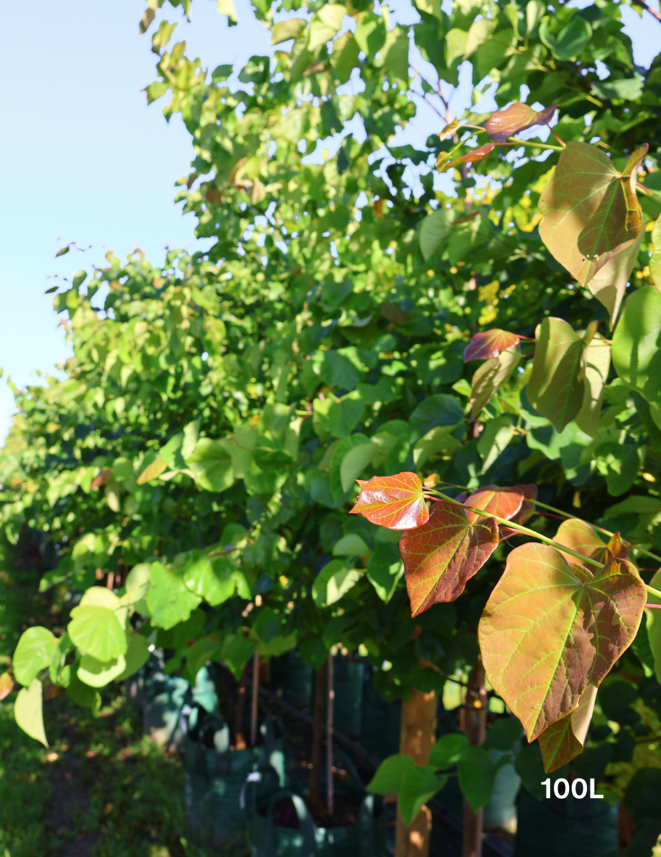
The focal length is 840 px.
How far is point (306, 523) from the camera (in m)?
2.174
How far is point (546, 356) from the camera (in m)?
1.385
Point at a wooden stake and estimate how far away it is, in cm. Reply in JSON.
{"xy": [329, 735], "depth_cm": 313.6}
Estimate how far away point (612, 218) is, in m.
1.258
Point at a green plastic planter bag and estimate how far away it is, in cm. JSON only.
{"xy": [226, 782], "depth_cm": 343.2}
